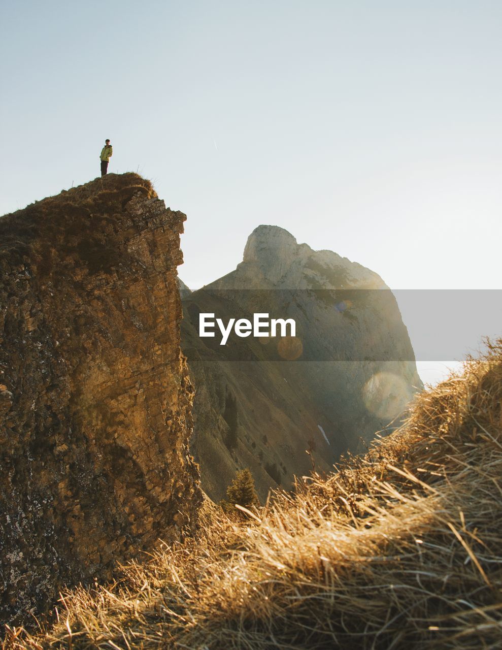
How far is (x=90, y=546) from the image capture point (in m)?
13.3

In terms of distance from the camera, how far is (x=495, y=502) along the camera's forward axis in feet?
7.45

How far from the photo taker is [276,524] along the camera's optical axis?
10.9ft

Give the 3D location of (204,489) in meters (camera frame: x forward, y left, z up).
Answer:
(36.22, 4.01, -14.30)

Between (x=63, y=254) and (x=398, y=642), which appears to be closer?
(x=398, y=642)

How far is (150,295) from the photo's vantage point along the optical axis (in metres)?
16.9

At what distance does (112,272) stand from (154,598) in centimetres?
1381

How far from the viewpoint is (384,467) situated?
357 centimetres

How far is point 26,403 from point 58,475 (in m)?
2.43

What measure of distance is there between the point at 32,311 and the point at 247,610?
1318 centimetres

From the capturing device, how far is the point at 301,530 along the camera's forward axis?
2.86 metres

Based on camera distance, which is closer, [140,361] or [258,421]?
[140,361]

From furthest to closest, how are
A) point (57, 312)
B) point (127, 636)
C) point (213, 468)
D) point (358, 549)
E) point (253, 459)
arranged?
point (253, 459) > point (213, 468) > point (57, 312) > point (127, 636) > point (358, 549)

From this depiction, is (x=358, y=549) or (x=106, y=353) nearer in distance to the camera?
(x=358, y=549)

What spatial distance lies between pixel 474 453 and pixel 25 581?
12759mm

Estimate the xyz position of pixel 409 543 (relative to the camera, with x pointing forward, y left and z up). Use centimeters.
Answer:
(221, -84, -116)

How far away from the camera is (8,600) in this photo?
1091 cm

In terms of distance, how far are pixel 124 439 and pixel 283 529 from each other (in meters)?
13.8

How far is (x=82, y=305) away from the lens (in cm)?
1488

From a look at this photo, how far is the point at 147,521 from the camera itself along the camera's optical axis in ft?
51.0

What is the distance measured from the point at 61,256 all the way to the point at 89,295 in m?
1.64

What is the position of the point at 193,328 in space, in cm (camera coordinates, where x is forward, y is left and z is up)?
(6488, 900, -59)

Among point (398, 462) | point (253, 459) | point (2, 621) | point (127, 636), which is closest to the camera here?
point (127, 636)
